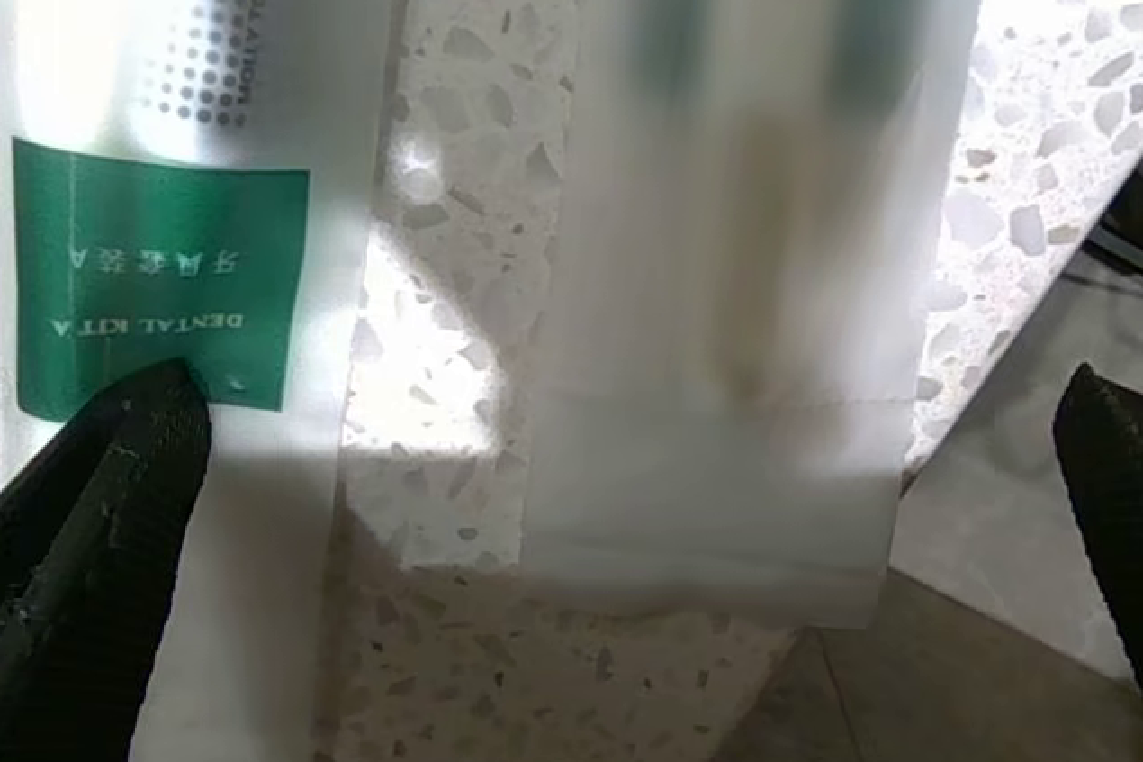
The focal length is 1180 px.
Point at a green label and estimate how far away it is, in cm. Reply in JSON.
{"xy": [157, 244], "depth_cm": 11.2}
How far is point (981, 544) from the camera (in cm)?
113.2
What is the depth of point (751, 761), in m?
0.692
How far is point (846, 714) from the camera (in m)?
0.809
